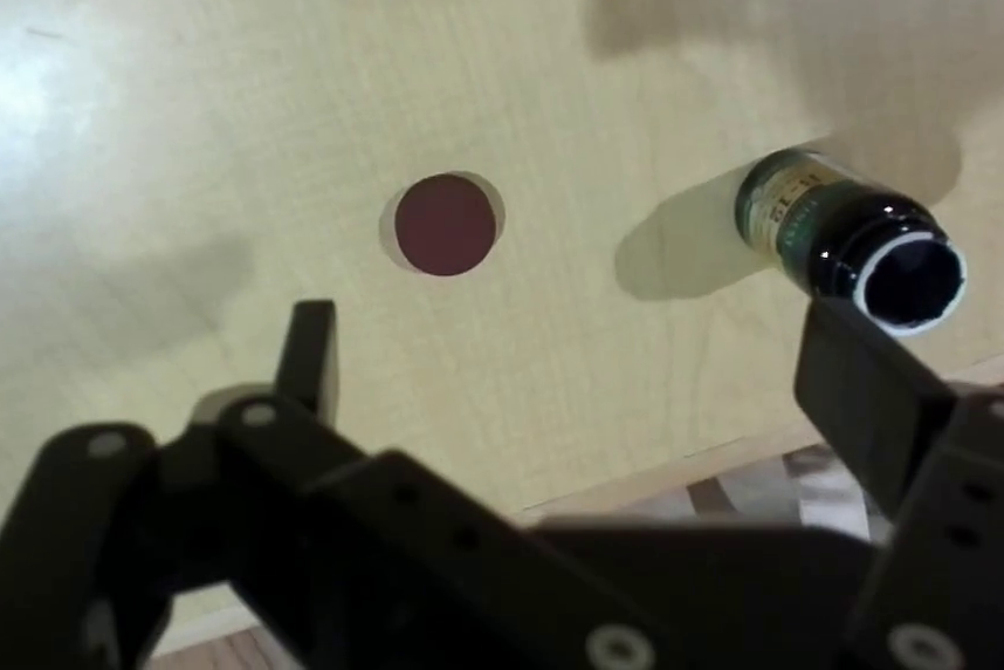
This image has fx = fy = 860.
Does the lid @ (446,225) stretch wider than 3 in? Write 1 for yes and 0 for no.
0
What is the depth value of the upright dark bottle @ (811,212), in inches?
I'd estimate 11.9 in.
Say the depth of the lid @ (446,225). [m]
Close to 0.346 m.
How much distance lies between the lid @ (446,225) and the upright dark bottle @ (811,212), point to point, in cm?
I'd say 13.4 cm.
